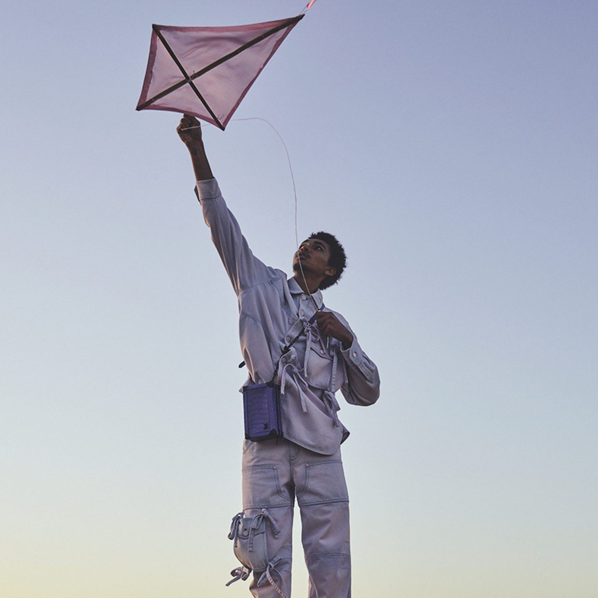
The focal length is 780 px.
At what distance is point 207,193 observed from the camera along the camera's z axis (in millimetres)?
4933

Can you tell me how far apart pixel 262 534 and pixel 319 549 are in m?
0.38

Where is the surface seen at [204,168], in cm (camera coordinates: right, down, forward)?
(-60, -83, 493)

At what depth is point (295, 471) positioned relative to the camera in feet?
15.6

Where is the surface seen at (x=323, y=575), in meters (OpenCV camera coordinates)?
(0.14, 1.64, 4.64)

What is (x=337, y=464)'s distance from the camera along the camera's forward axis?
488 centimetres

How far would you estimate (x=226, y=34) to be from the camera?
16.8 feet

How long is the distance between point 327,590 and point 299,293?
76.4 inches

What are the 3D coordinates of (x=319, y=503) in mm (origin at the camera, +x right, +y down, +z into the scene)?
(125, 1244, 4748)

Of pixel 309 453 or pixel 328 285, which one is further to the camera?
pixel 328 285

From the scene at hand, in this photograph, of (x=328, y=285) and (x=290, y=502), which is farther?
(x=328, y=285)

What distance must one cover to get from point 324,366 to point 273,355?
1.36 feet

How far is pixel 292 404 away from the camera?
4.90 metres

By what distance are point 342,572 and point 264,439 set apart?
2.97 ft

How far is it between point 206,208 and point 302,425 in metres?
1.49

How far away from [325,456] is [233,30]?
2808mm

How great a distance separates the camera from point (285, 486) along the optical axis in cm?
475

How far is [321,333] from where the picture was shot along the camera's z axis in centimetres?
523

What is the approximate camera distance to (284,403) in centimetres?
490

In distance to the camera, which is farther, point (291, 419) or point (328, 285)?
point (328, 285)

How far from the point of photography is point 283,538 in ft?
15.0
